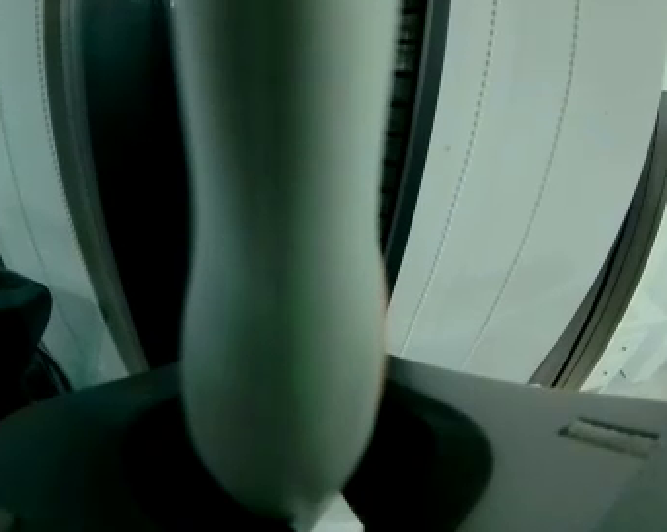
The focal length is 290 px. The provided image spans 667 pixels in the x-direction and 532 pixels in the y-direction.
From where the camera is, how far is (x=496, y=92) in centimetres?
16.0

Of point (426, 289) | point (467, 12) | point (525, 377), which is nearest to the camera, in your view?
point (467, 12)

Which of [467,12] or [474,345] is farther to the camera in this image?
[474,345]

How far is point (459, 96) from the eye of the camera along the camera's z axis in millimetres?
160

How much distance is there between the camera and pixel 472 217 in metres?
0.213

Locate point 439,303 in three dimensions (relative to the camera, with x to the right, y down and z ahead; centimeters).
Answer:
(9.2, 3.4, 26.0)

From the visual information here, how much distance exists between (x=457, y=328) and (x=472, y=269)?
0.225ft

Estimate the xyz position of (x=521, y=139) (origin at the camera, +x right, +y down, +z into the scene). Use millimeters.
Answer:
(134, -82, 180)

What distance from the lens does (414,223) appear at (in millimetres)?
211

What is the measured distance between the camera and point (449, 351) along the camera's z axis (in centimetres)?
30.3

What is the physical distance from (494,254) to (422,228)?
0.240 ft

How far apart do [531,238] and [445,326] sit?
108 mm

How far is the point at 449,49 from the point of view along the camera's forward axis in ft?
0.470

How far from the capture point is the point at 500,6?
12.8 cm

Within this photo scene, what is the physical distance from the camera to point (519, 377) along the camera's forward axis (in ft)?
1.176

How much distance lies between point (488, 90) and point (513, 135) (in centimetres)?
3.8

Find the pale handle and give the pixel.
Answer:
(287, 100)

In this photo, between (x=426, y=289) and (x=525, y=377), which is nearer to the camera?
(x=426, y=289)
